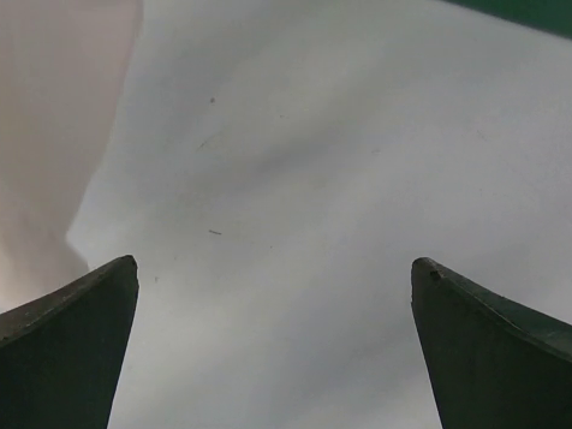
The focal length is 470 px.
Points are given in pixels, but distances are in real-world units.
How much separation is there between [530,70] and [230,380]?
12.59 inches

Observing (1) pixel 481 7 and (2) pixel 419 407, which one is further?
(1) pixel 481 7

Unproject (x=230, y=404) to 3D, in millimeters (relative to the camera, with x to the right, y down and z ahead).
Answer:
(-39, 131, 326)

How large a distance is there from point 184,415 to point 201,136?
0.675ft

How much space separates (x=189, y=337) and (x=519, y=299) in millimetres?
231

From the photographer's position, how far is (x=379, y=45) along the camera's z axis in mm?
373

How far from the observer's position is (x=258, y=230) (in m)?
0.349

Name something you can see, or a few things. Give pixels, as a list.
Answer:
- cloth (1, 78)

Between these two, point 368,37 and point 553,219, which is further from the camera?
point 368,37

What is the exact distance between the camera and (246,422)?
323mm

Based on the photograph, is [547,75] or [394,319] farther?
[547,75]

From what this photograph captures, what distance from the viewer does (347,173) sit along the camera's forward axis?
353 mm

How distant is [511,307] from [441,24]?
0.327 m

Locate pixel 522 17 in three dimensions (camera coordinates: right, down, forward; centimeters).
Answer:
(17.2, -14.4, 34.4)

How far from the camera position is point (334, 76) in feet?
1.216

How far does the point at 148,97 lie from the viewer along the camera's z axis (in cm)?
37.9

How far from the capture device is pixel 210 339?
33.5 centimetres

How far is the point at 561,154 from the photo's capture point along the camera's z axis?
34.4 centimetres
